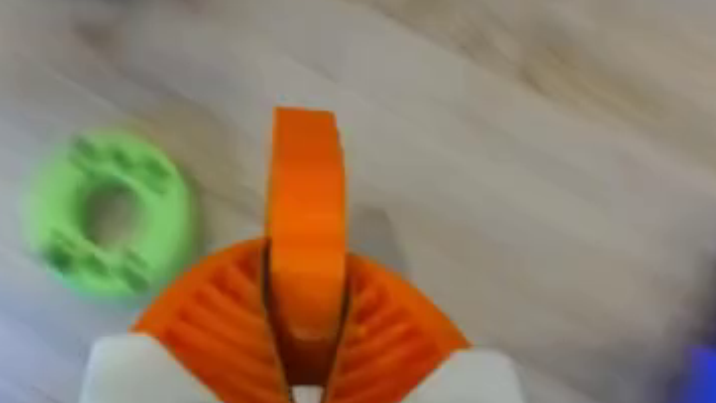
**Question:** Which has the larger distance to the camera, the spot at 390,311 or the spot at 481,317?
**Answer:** spot at 481,317

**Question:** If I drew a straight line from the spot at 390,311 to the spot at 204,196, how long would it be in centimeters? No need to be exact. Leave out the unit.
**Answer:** 26

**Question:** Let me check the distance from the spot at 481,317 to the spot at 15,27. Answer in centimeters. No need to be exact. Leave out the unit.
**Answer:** 31

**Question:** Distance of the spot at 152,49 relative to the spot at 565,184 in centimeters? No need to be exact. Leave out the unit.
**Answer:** 25

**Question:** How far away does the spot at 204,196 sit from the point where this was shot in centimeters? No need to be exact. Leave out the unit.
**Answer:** 41

